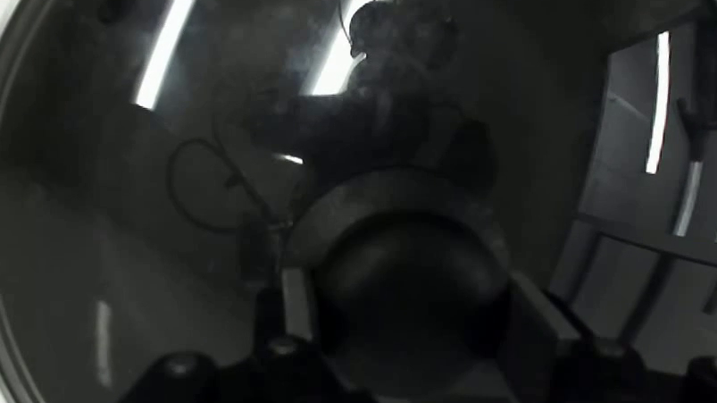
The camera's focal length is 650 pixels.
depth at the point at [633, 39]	20.5 cm
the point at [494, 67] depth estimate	20.9 cm
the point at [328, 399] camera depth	10.1 cm
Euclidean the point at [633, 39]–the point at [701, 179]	4.7 cm
